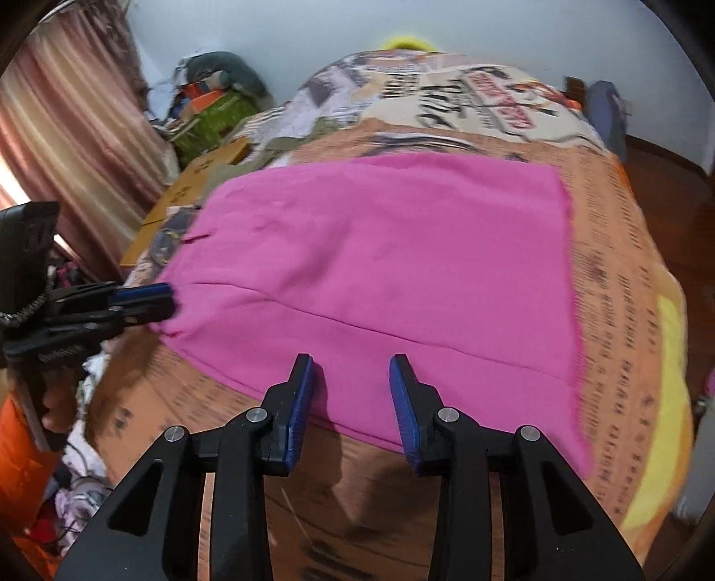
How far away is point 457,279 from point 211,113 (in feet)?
5.535

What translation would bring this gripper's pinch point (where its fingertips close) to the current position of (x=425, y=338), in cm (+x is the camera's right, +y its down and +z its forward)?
(3.6, -1.6, 0.2)

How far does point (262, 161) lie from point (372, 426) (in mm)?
533

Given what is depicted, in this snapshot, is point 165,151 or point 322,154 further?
point 165,151

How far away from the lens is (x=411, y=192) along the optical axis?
19.6 centimetres

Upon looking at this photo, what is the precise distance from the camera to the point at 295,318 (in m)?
0.147

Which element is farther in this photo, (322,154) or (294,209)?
(322,154)

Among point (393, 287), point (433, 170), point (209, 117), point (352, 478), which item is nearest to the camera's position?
point (352, 478)

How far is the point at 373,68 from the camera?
1.621 ft

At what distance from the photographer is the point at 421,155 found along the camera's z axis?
23.2 cm

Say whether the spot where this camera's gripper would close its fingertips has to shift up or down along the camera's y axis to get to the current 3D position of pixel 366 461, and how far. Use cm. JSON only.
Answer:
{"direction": "down", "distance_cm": 3.0}

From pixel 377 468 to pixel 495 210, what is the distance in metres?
0.187

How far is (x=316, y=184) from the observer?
21.1 centimetres

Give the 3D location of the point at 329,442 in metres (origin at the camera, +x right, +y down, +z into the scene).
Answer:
(-0.008, 0.062, 0.105)

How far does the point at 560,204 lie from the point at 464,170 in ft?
0.308

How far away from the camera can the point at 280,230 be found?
0.609 feet

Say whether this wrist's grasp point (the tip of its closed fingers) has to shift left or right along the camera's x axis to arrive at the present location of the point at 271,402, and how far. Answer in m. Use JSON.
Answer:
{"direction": "left", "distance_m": 0.027}

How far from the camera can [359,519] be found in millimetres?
81

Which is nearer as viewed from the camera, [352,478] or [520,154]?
[352,478]

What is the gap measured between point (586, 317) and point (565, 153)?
0.702 feet

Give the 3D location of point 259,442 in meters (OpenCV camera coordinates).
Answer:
(-0.026, 0.043, 0.069)

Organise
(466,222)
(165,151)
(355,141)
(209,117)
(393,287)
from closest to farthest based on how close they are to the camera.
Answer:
1. (393,287)
2. (466,222)
3. (355,141)
4. (209,117)
5. (165,151)

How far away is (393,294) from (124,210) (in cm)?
180.3

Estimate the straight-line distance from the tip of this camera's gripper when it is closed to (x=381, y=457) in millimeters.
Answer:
44

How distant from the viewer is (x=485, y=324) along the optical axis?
13.1cm

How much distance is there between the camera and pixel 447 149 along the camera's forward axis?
0.817 ft

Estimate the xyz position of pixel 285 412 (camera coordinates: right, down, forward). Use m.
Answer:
(-0.020, 0.036, 0.080)
